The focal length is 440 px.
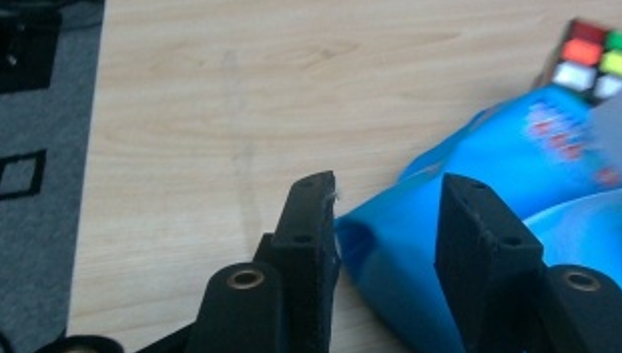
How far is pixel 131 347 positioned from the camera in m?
0.182

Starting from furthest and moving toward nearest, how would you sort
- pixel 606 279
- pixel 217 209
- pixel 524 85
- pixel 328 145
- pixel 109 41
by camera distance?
pixel 109 41, pixel 524 85, pixel 328 145, pixel 217 209, pixel 606 279

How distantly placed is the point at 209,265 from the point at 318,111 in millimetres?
109

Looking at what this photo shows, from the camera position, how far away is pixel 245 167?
23.4 centimetres

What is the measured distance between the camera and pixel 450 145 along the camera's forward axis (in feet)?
0.561

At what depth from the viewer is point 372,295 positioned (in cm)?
17.3

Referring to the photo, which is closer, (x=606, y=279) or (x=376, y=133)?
(x=606, y=279)

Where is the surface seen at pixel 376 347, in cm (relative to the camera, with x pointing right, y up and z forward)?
(2.7, -7.2, 17.8)

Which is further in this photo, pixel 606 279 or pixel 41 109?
pixel 41 109

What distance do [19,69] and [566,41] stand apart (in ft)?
4.413

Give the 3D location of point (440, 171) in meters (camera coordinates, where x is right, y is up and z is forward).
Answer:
(0.047, 0.002, 0.154)

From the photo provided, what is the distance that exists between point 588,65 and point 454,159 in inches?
3.75

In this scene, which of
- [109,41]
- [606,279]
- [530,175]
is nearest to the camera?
[606,279]

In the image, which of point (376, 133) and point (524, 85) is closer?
point (376, 133)

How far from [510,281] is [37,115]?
1256 millimetres

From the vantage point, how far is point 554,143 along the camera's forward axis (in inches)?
6.29

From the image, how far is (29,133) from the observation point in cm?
107.4

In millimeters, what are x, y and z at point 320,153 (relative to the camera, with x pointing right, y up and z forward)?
(5, 12, 239)

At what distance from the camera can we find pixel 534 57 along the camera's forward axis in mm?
282

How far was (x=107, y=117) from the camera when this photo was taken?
0.260 m

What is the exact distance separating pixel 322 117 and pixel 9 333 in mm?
838

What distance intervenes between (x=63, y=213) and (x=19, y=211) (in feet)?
0.305

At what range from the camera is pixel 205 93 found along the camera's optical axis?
0.267 meters
